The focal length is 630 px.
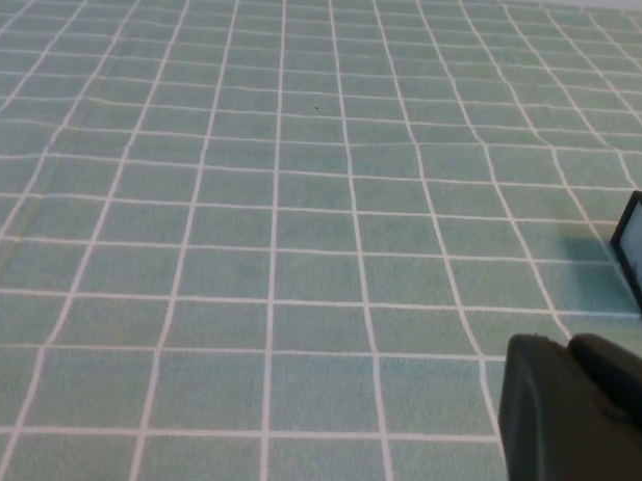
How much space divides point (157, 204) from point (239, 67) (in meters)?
0.210

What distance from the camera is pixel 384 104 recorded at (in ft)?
1.656

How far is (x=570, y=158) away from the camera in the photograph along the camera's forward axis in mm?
452

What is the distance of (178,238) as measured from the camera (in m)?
0.352

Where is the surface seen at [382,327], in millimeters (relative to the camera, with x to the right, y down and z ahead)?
(30, 43, 308)

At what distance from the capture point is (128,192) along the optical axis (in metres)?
0.383

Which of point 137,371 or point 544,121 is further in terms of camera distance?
point 544,121

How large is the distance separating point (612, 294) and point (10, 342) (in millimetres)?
300

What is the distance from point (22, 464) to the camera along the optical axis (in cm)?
23.9

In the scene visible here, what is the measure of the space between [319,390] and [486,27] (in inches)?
19.98

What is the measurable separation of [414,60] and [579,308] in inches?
12.75

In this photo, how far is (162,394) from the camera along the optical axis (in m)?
0.268

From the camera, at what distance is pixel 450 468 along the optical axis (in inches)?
9.81

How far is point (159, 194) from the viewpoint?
15.13 inches

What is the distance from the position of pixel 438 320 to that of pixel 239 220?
0.428 feet

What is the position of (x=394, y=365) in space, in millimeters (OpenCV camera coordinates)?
(34, 58, 289)

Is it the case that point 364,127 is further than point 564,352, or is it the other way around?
point 364,127

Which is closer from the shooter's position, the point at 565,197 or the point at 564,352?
the point at 564,352

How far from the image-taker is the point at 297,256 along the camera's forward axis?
1.138ft

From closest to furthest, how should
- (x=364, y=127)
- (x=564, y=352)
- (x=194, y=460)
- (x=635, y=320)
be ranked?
(x=564, y=352) → (x=194, y=460) → (x=635, y=320) → (x=364, y=127)

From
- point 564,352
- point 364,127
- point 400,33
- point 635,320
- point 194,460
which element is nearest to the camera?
point 564,352

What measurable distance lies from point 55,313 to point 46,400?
0.170 feet

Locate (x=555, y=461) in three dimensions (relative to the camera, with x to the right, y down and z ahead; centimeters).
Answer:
(2.5, 2.4, 6.7)
